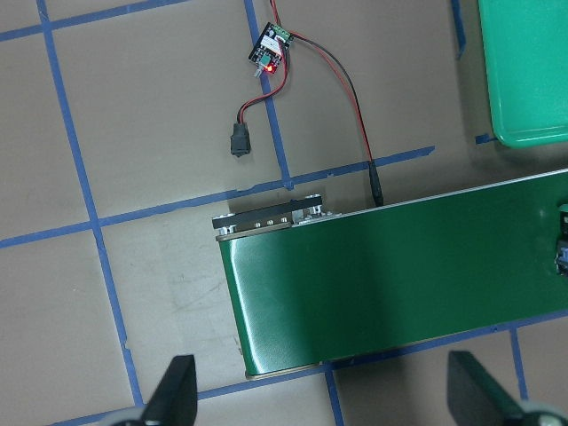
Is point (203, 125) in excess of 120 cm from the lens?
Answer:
no
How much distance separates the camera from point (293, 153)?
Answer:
50.0 cm
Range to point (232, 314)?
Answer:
51.1 cm
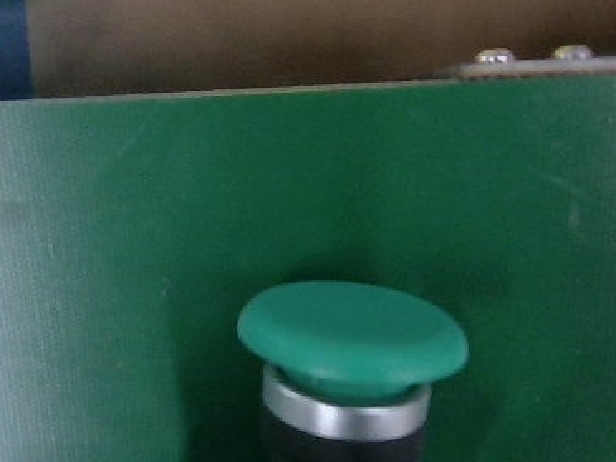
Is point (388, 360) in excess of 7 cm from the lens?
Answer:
yes
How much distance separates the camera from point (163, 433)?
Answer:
14.9 cm
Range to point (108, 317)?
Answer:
14.5 cm
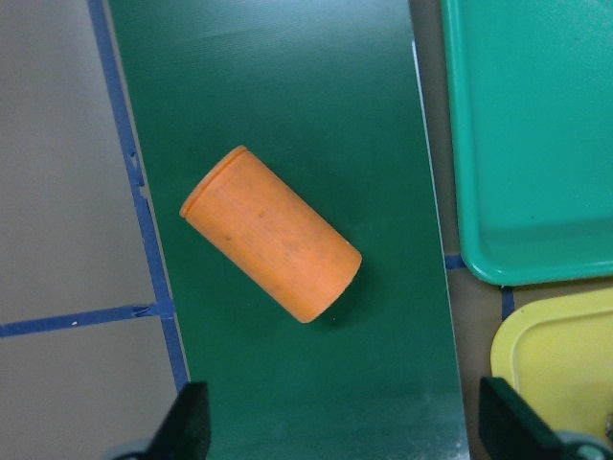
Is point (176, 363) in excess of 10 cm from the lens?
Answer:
yes
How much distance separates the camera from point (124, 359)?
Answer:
32.4 cm
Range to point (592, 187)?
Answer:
29.6 cm
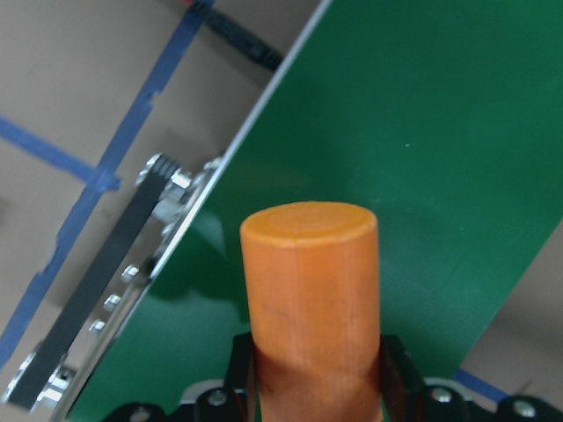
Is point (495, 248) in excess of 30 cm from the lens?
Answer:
no
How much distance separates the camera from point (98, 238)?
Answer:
23.3 cm
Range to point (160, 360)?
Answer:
17.4 cm
